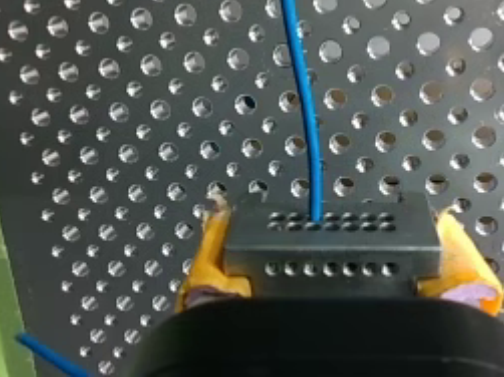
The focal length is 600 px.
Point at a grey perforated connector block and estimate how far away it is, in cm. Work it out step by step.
Position in the image: (362, 253)
Endpoints: (225, 247), (438, 244)
Size in the image = √((438 − 225)² + (247 − 244)²) = 213 px
Physical size ≈ 4.1 cm
Depth = focal length × physical size ÷ size in the image = 600 × 4.1 ÷ 213 = 11.5 cm
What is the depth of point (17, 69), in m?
0.28
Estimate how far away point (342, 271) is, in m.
0.12
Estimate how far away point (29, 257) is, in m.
0.31
